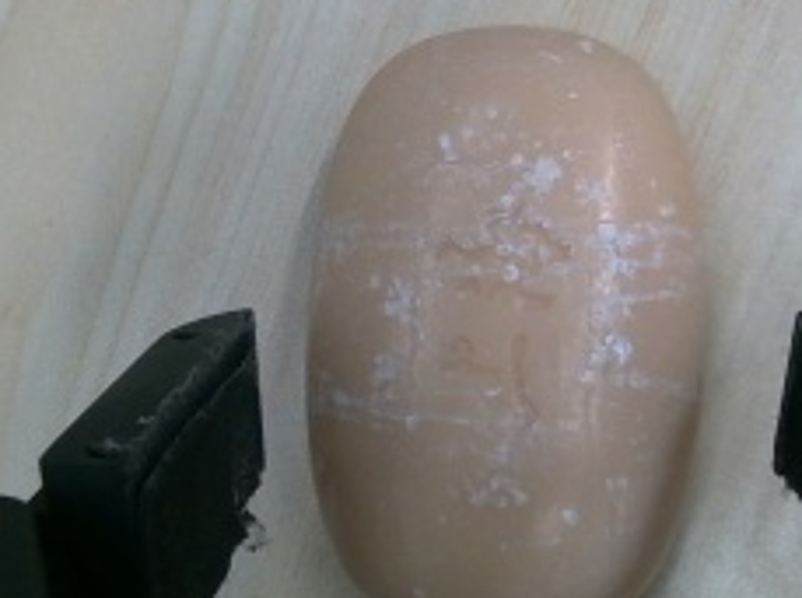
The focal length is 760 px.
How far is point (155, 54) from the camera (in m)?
0.138
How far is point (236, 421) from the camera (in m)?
0.088
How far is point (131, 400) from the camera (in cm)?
7.5
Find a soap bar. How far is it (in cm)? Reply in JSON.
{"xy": [502, 361], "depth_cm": 10.3}
